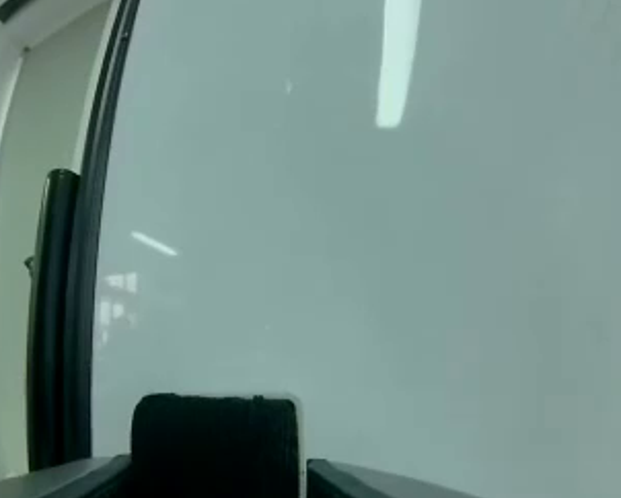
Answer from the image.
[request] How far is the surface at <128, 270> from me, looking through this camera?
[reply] 0.131 m
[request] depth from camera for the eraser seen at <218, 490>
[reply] 0.078 m
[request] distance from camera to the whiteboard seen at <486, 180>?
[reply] 0.128 m
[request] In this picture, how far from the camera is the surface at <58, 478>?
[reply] 0.054 m
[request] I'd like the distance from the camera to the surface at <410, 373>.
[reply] 0.109 m
